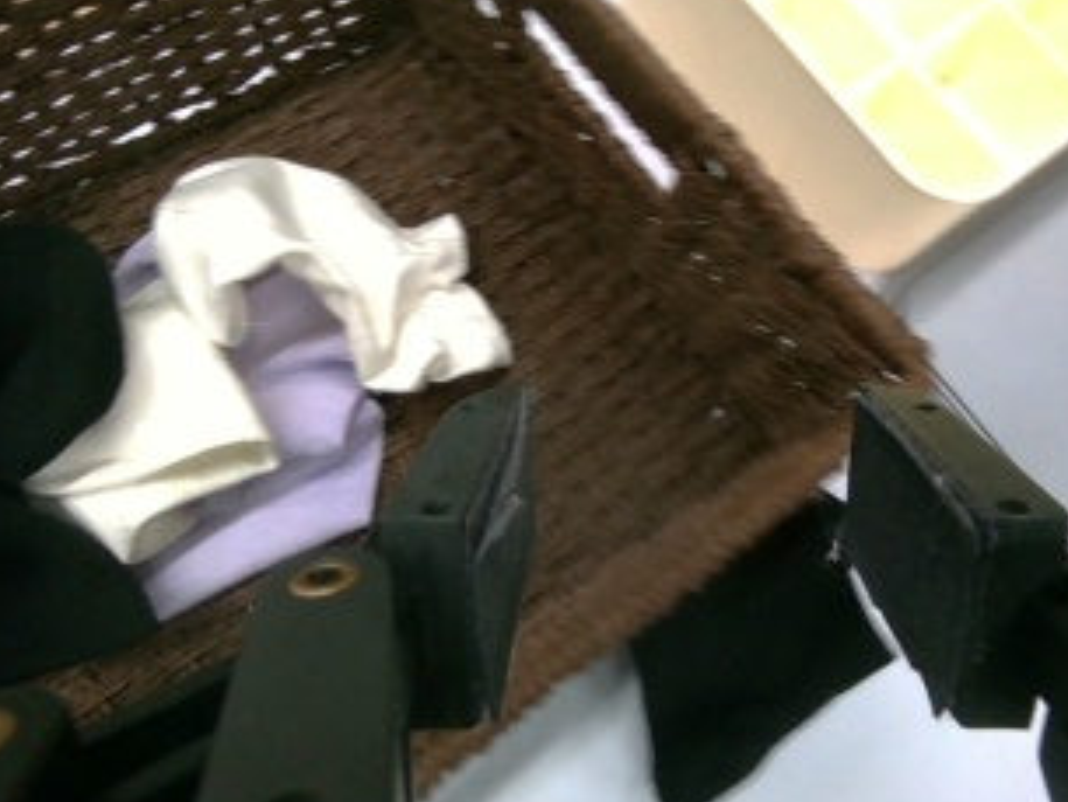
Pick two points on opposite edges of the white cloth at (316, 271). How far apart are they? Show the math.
Physical span ≈ 11.5 cm
Opposite edges: (157, 223), (498, 326)
Apparent span = sqrt((498 - 157)^2 + (326 - 223)^2) = 356 px
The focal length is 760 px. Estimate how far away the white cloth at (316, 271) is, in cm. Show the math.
Distance from the camera = focal length * physical span / apparent span = 760 * 11.5 / 356 = 24.6 cm
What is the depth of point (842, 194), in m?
0.29
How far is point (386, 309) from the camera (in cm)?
25.5
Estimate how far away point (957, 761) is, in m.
0.28
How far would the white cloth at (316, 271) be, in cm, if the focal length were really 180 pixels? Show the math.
Distance from the camera = focal length * physical span / apparent span = 180 * 11.5 / 356 = 5.8 cm
